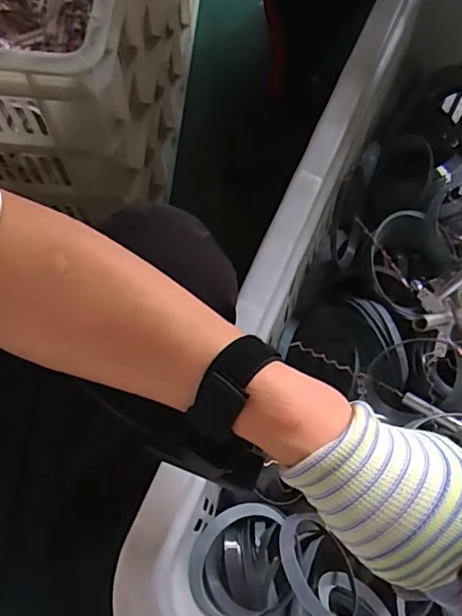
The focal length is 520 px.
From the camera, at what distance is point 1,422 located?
16.74 inches

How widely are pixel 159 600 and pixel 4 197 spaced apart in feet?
0.863

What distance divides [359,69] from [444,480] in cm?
39.4

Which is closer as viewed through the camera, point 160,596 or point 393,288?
point 160,596

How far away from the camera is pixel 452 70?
72.8cm

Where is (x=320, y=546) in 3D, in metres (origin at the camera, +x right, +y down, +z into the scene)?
(0.094, 0.254, 0.500)

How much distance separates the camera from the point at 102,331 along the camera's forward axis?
0.878 ft

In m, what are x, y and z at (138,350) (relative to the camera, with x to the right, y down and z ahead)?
(-0.047, 0.026, 0.269)

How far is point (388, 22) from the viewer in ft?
1.695

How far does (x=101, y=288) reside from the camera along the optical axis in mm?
274

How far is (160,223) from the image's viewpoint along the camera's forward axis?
36.5 cm

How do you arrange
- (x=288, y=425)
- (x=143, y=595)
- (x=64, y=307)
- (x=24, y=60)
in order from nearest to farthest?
(x=288, y=425), (x=64, y=307), (x=143, y=595), (x=24, y=60)

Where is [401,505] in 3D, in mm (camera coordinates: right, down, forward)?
(80, 94, 225)

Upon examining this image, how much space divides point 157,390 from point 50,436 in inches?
7.97

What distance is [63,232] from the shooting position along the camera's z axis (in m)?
0.288

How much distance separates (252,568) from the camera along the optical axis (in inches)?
19.59

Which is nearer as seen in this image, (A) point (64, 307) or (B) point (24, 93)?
(A) point (64, 307)

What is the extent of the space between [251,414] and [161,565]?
15.7 centimetres

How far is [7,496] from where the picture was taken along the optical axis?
43.8 centimetres

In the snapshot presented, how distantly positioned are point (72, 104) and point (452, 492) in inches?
18.93

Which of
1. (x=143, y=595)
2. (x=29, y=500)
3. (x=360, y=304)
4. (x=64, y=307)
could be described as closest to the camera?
(x=64, y=307)

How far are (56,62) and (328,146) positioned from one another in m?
0.246

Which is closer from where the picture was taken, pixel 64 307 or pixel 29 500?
pixel 64 307
